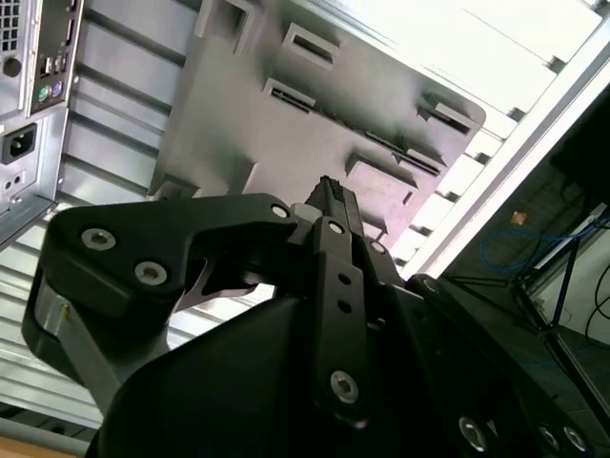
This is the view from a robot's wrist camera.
Depth-wise, which is further back, the spot at pixel column 584, row 160 or the spot at pixel column 64, row 58? the spot at pixel column 584, row 160
which one closer to camera, the spot at pixel column 245, row 301 or the spot at pixel column 161, row 376? the spot at pixel column 161, row 376
Depth of the spot at pixel column 568, row 31 from the viewer (centimeters)? 25.3 cm
farther from camera: the spot at pixel column 393, row 38 or the spot at pixel column 281, row 371? the spot at pixel column 393, row 38
I want to know how far the spot at pixel column 393, row 38 is from the spot at pixel column 64, row 58. Report lengths in centimeters. 22.6 cm
